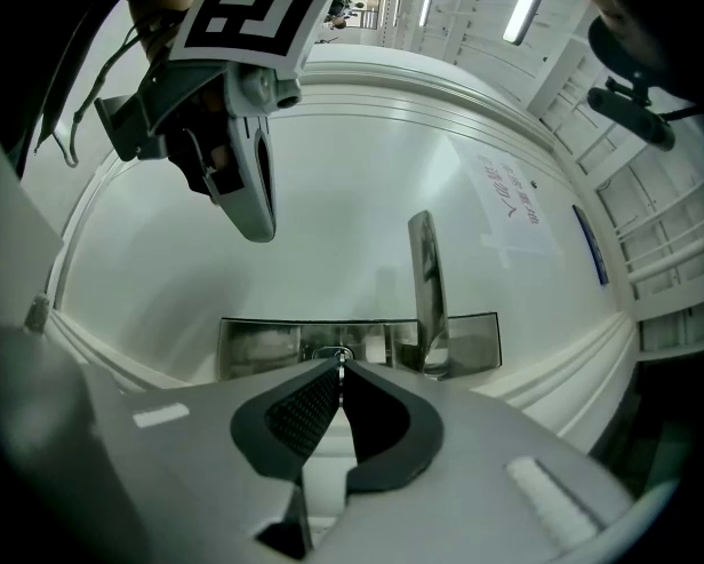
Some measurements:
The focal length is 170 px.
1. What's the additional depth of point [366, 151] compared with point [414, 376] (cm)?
17.6 cm
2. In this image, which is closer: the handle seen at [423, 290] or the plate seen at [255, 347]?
the handle
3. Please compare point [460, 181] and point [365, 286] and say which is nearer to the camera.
point [365, 286]
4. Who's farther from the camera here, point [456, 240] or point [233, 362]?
point [456, 240]
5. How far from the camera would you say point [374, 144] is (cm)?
26.3 cm
